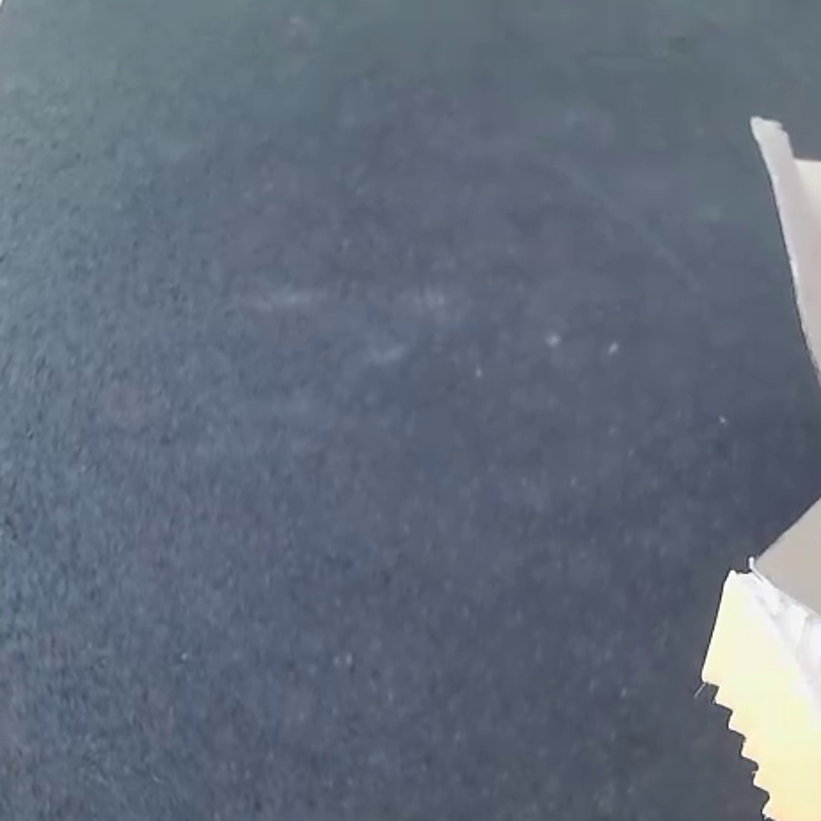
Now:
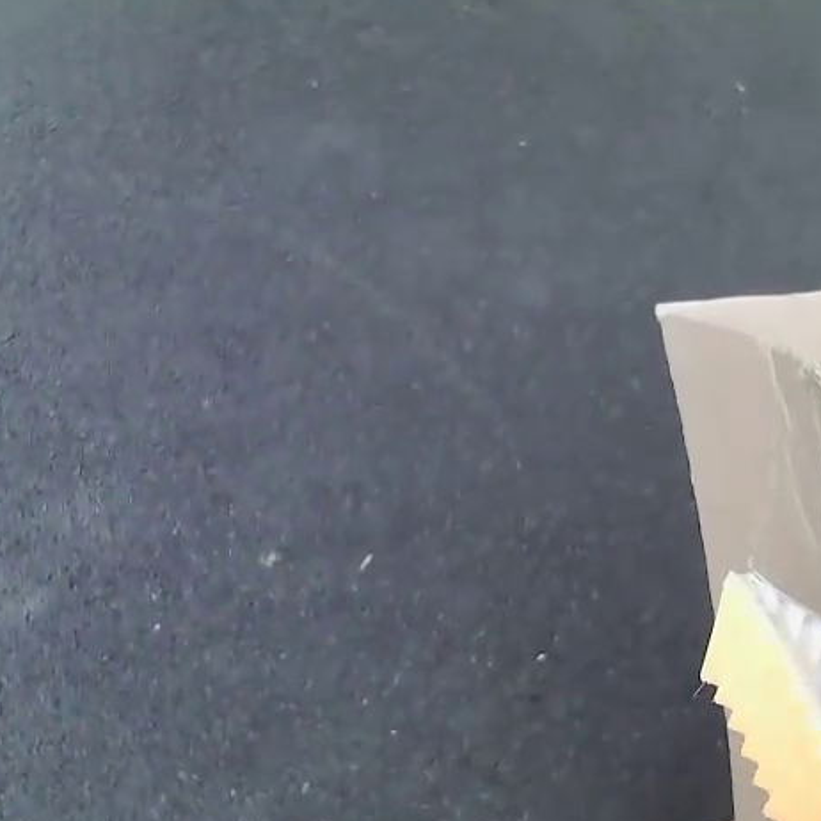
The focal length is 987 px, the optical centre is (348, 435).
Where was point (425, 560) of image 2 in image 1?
[646, 351]
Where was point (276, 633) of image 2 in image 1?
[554, 382]
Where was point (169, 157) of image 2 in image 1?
[477, 114]
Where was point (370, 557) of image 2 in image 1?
[612, 345]
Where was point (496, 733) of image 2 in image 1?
[693, 461]
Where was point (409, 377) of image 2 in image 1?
[634, 250]
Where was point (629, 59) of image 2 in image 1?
[764, 90]
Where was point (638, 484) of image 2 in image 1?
[776, 328]
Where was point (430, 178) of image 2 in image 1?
[642, 145]
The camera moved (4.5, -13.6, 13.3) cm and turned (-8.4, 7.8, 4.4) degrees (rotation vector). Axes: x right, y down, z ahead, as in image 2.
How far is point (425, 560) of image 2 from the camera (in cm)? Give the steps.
Same point in image 1: (646, 351)
Lens distortion: too large to triangulate
Depth by eye ≈ 26.9 cm
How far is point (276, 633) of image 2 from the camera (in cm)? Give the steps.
Same point in image 1: (554, 382)
Lens distortion: small
Without the rotation = (554, 382) rotated by (8.4, -7.8, -4.4) degrees = (409, 226)
Disparity in y = 226 − 633 = -407 px
Pixels from centre = 226 − 435 = -209 px
Depth = (focal length × move down − pixels from centre × move ahead) / disparity = (987 × (-13.6) − (-209) × 13.3) / (-407) = (-13423.2 − (-2779.7)) / (-407) = -10643.5 / (-407) = 26.2 cm
